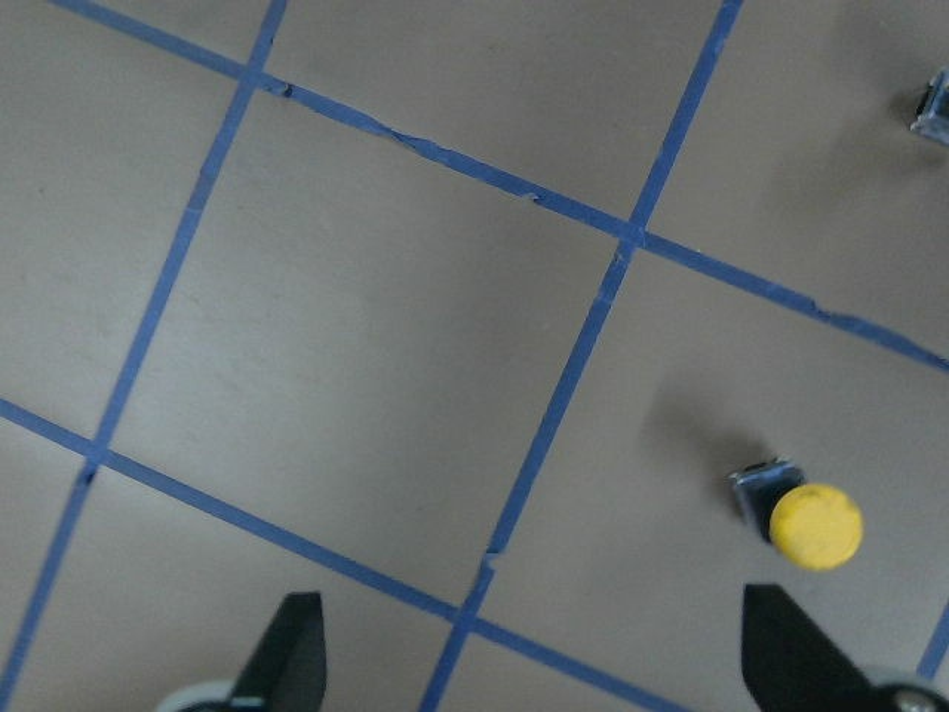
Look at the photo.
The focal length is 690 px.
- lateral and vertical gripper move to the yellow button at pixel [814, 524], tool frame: Right: 13.8 centimeters and down: 3.0 centimeters.
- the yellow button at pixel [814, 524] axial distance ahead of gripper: 14.2 centimeters.
